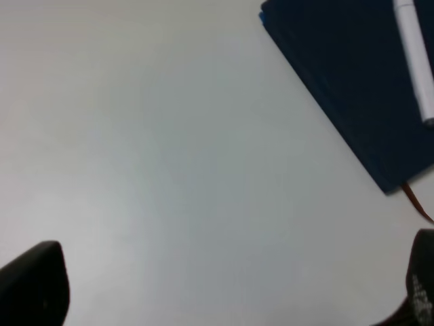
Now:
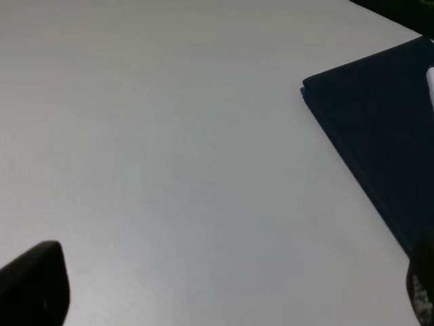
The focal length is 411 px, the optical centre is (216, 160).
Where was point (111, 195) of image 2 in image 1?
[76, 163]
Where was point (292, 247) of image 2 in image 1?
[267, 194]
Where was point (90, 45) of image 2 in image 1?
out of view
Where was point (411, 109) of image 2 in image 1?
[377, 31]
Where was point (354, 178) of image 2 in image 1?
[323, 114]
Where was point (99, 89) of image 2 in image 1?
[39, 42]
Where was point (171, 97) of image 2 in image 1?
[121, 43]
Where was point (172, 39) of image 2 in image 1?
out of view
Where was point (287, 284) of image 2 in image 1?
[266, 231]
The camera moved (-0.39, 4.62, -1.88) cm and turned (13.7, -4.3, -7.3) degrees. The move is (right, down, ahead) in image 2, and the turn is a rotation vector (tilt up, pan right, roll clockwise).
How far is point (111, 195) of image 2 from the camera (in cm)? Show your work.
Match in image 1: (76, 163)
Lens distortion: small
Without the rotation = (76, 163) rotated by (-13.7, 4.3, 7.3) degrees = (101, 246)
Disparity in y = 246 - 195 = 51 px
Pixels from centre = 246 - 160 = 86 px
Depth = (focal length * move down - pixels from centre * move ahead) / disparity = (411 * 4.62 - 86 * (-1.88)) / 51 = (1898.82 - (-161.68)) / 51 = 2060.5 / 51 = 40.4 cm
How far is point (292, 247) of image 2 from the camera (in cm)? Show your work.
Match in image 1: (267, 194)
Lens distortion: small
Without the rotation = (267, 194) rotated by (-13.7, 4.3, 7.3) degrees = (291, 307)
Disparity in y = 307 - 247 = 60 px
Pixels from centre = 307 - 160 = 147 px
Depth = (focal length * move down - pixels from centre * move ahead) / disparity = (411 * 4.62 - 147 * (-1.88)) / 60 = (1898.82 - (-276.36)) / 60 = 2175.18 / 60 = 36.3 cm
